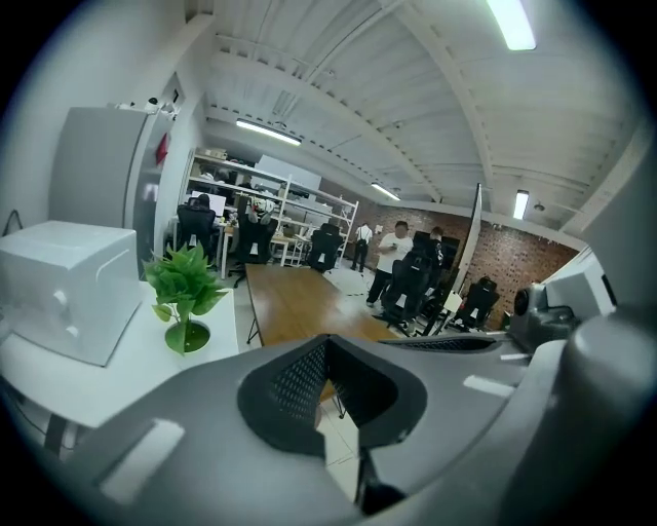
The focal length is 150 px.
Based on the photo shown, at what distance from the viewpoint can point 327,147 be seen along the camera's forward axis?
3109 mm

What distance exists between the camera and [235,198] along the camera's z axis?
2.481 meters

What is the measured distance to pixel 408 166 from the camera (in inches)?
103.92

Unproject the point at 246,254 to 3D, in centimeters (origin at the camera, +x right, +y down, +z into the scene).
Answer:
(-106.9, -8.3, 189.1)

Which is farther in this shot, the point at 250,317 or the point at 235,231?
the point at 235,231

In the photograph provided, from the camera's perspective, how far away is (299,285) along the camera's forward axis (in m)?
0.961

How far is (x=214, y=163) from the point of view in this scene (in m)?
2.169

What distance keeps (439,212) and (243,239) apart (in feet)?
15.143

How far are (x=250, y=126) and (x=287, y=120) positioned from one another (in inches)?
31.30

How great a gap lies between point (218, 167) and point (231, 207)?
3.529 feet

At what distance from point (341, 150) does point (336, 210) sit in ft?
7.383

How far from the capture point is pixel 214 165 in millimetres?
2307

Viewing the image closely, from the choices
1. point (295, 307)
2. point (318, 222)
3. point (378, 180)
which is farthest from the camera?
point (318, 222)

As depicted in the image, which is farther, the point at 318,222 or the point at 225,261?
the point at 318,222

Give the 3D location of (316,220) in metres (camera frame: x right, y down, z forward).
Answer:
(-0.394, -1.342, 5.043)

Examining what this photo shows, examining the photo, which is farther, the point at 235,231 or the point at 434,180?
the point at 434,180

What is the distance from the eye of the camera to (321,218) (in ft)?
16.599

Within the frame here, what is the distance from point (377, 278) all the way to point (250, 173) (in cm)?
303.7

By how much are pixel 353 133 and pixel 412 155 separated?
3.819ft

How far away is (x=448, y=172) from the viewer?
2345 millimetres

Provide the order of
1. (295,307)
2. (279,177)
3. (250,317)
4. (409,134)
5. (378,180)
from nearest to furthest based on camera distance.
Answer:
(295,307)
(250,317)
(409,134)
(279,177)
(378,180)

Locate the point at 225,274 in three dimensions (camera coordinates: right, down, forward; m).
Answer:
(-1.599, 0.221, 2.140)

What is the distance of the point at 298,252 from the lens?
3372 mm
